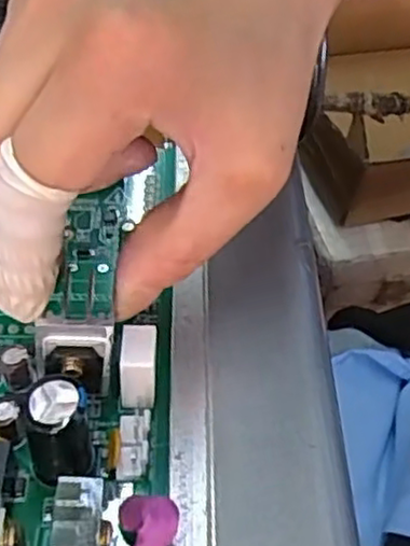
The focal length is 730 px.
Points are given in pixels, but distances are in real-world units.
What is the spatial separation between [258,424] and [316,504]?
0.083 ft

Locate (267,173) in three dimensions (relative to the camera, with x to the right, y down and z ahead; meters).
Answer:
(0.016, -0.025, 0.181)

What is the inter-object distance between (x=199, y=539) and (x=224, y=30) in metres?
0.125

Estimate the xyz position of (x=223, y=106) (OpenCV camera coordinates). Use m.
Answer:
(0.004, -0.040, 0.170)

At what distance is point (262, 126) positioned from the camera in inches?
6.99

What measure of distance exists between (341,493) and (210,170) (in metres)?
0.090

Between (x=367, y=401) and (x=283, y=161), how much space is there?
224 millimetres

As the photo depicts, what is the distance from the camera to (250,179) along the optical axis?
0.590 feet

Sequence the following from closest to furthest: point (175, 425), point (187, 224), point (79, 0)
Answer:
point (79, 0) < point (187, 224) < point (175, 425)

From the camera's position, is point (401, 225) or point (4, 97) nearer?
point (4, 97)

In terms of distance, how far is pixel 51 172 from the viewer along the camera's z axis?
0.159 m

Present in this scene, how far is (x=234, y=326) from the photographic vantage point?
225mm

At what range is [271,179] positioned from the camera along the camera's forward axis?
182mm

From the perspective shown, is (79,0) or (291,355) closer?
(79,0)

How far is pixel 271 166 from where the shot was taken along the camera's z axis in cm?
18.1

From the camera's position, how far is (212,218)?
0.185 metres

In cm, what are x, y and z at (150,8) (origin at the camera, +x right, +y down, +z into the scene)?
(-1.2, -5.7, 15.1)

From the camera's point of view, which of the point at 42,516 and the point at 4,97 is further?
the point at 42,516

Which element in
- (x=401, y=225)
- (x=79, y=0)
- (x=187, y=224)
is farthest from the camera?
(x=401, y=225)

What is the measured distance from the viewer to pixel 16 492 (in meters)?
0.202

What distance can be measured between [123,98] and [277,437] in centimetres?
10.2

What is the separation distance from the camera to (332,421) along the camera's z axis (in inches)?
8.18

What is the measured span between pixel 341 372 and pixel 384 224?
260 mm
